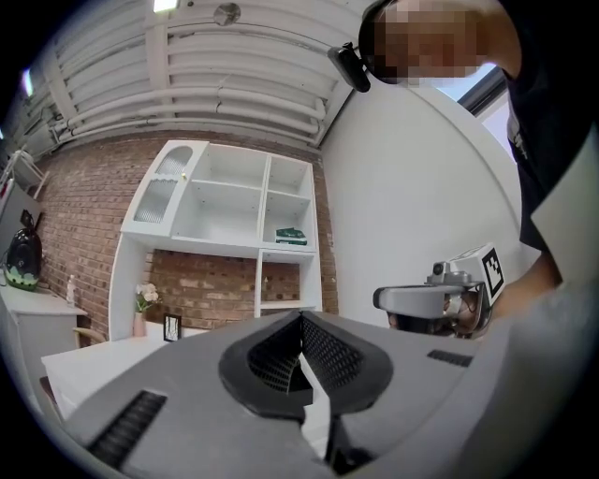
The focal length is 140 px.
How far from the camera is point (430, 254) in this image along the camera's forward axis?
0.50 metres

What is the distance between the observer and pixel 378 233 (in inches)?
30.89

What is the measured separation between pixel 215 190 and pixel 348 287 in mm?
1058

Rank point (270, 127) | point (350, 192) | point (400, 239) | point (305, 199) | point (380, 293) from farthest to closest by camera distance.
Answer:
1. point (270, 127)
2. point (350, 192)
3. point (305, 199)
4. point (400, 239)
5. point (380, 293)

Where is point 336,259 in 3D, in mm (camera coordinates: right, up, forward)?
(289, -166, 1122)

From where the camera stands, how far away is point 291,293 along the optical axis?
92.1 centimetres

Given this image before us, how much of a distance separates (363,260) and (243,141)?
5.222 feet

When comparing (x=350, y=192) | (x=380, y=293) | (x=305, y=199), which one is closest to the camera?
(x=380, y=293)

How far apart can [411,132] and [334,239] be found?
0.93 m

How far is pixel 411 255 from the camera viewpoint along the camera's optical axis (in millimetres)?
585

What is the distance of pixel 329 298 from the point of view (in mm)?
999

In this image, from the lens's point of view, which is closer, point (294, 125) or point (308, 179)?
point (308, 179)

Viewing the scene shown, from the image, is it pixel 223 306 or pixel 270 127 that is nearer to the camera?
pixel 223 306

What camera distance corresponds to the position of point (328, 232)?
1208mm

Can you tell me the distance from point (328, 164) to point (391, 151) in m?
0.80

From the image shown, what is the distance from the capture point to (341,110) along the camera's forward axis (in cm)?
123.8

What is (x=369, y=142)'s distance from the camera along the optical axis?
2.895 ft

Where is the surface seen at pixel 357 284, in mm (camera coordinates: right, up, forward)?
(376, -306, 885)

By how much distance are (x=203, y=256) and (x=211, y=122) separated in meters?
1.37

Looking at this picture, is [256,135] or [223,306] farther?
[256,135]

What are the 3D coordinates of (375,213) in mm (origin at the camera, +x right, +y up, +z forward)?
(469, 161, 818)

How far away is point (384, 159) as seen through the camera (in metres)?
0.77

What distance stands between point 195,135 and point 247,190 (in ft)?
4.05
